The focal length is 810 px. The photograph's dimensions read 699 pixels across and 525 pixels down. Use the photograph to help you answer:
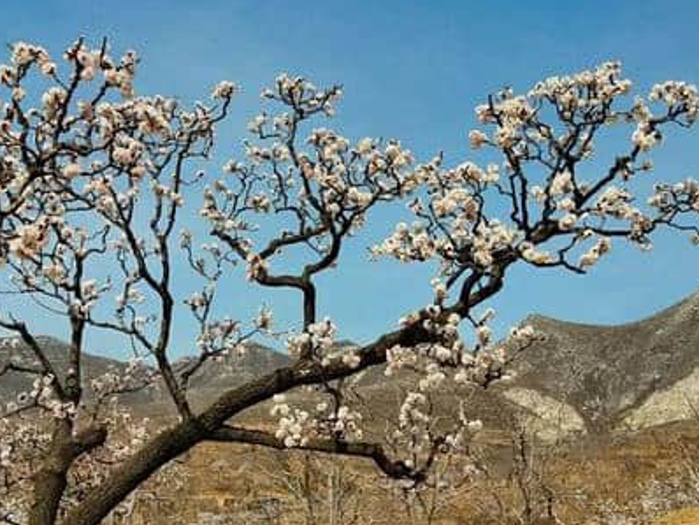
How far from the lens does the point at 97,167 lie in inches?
349

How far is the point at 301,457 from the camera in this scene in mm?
22178

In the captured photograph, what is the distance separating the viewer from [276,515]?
4582 cm

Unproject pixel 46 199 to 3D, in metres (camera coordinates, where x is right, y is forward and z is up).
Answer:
(-3.87, 10.31, 0.80)

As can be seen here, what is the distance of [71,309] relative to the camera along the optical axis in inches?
452

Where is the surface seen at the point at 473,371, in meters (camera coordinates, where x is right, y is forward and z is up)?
(1.51, 10.00, -1.34)

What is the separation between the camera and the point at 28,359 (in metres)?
13.7

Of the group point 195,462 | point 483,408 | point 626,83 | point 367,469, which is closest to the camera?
point 626,83

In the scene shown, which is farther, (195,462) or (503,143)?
(195,462)

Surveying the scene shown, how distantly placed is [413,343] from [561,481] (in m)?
46.0

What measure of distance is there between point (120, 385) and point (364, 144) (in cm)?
567

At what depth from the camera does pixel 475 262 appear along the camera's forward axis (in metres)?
10.3

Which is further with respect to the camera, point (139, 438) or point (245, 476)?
point (245, 476)

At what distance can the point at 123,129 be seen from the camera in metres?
9.00

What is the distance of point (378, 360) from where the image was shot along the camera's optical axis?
10.8m

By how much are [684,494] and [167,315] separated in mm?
35413

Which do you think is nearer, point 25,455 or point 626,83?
point 626,83

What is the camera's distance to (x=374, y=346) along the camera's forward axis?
421 inches

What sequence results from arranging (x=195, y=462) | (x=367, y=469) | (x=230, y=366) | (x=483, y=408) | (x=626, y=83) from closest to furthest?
(x=626, y=83)
(x=230, y=366)
(x=483, y=408)
(x=367, y=469)
(x=195, y=462)

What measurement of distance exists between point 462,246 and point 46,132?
5.14 meters

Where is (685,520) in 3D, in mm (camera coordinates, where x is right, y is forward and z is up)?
(7599, 18466, -5849)

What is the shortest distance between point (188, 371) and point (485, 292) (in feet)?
14.0

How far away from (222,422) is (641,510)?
40.7m
